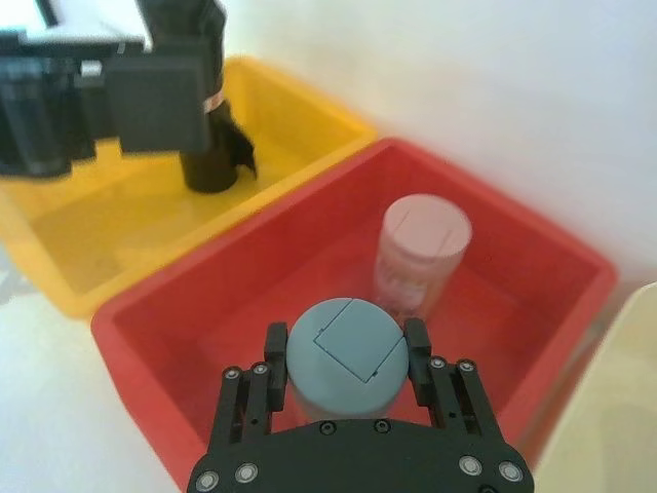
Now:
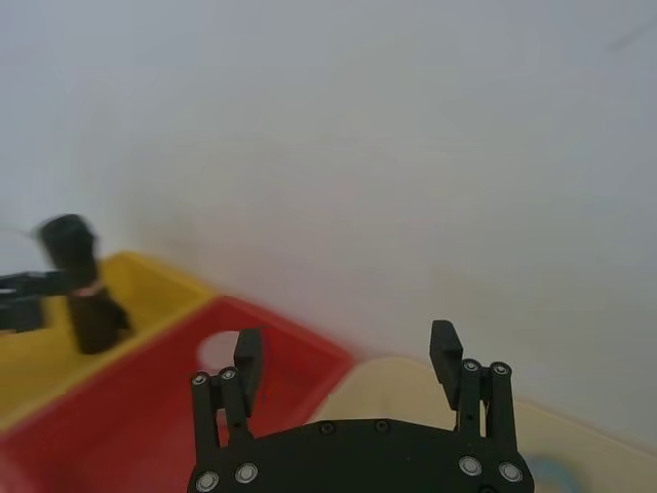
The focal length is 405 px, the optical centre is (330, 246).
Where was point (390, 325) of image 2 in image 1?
out of view
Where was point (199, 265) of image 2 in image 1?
[354, 87]
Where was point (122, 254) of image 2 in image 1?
[242, 59]
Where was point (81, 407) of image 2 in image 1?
[211, 274]
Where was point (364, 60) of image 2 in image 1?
out of view
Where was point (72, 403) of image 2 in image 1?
[200, 268]
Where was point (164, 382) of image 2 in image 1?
[307, 249]
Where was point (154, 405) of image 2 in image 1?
[293, 277]
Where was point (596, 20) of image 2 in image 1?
out of view
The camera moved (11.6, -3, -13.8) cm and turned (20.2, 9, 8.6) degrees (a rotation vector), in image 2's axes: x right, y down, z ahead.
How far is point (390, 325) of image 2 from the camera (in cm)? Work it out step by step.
Same point in image 1: out of view, so can't triangulate
Depth by eye ≈ 39.1 cm
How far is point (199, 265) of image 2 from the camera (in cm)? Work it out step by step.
Same point in image 1: (354, 87)
Lens distortion: small
Corrected for the turn = (354, 87) rotated by (-20.2, -9, -8.6) degrees = (278, 240)
Parallax in x = 278 - 199 = 79 px
Pixels from centre = 278 - 330 = -52 px
Depth = (focal length * move right - pixels from centre * move ahead) / parallax = (405 * 11.6 - (-52) * (-13.8)) / 79 = (4698 - 717.6) / 79 = 3980.4 / 79 = 50.4 cm
